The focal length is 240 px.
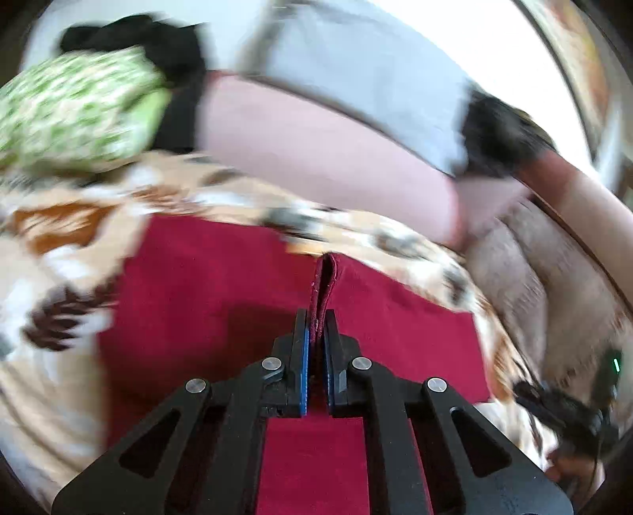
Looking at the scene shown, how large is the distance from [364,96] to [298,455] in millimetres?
618

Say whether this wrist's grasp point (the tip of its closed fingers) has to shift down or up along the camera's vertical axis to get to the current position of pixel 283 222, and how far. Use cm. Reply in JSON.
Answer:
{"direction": "up", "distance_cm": 9.5}

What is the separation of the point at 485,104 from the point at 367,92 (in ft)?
1.445

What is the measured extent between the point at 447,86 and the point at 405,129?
226 millimetres

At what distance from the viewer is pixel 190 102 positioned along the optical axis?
316 millimetres

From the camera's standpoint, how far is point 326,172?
0.427 m

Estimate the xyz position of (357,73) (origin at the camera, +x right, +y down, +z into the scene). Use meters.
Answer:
(0.100, -0.423, 0.432)

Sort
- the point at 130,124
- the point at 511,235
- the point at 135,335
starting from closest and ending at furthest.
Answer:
the point at 135,335 < the point at 130,124 < the point at 511,235

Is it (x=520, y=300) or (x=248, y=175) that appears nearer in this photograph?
(x=248, y=175)

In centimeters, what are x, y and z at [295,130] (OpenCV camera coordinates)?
(-3.3, -23.2, 39.5)

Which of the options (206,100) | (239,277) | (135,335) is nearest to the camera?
(135,335)

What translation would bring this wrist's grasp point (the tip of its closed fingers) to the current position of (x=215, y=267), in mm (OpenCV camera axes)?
(-84, -28, 67)

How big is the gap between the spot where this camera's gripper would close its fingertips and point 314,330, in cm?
3.0

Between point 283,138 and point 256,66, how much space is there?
0.822ft

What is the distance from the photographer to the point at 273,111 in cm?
38.0

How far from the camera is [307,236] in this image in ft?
1.291

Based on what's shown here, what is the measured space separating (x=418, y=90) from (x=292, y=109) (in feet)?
1.167

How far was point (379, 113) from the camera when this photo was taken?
0.487 m

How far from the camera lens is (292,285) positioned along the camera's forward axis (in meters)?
0.224

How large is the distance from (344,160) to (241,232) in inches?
11.08

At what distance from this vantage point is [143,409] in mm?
111

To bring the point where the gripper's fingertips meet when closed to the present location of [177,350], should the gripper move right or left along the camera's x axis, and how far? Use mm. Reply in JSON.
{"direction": "left", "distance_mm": 93}

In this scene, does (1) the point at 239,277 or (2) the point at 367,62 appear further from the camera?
(2) the point at 367,62

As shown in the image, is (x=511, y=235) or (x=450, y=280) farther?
(x=511, y=235)

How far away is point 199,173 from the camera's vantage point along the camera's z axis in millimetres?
348

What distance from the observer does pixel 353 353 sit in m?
0.087

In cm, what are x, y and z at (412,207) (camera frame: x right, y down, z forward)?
(22.1, -11.7, 50.8)
